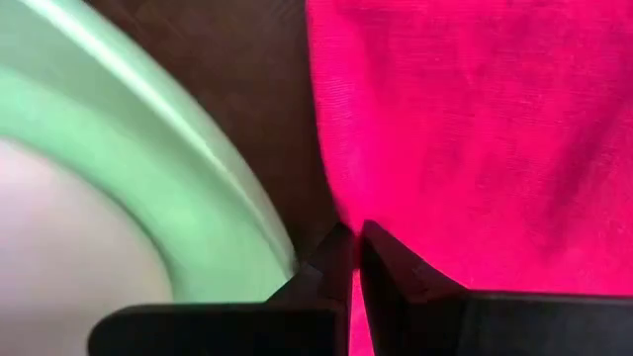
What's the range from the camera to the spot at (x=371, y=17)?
~3.3 inches.
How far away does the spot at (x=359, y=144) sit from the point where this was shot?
~4.1 inches.
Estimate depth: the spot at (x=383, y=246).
~3.2 inches.
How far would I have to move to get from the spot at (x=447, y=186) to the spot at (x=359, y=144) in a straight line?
~1.3 inches.
